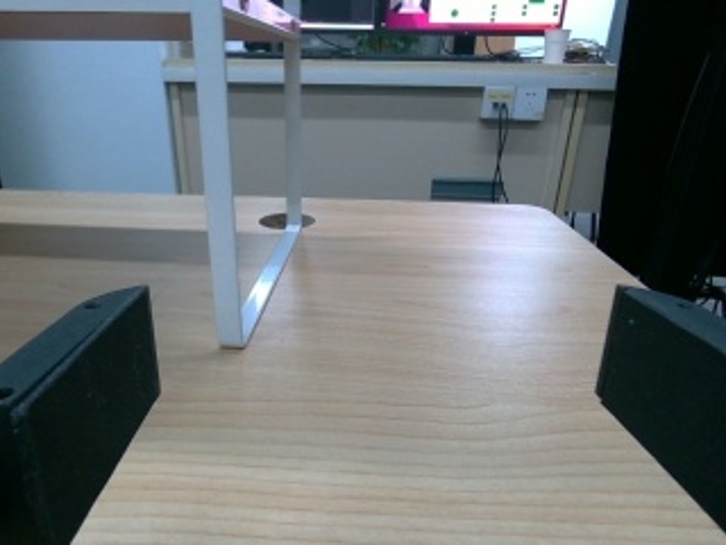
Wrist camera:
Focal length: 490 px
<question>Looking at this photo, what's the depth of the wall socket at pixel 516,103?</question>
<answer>1.35 meters, roughly.</answer>
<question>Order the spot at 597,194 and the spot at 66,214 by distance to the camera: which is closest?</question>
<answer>I'd say the spot at 66,214.</answer>
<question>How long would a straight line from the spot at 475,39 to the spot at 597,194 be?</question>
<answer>It's about 0.67 meters.</answer>
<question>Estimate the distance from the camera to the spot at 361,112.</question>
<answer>It's about 1.37 meters away.</answer>
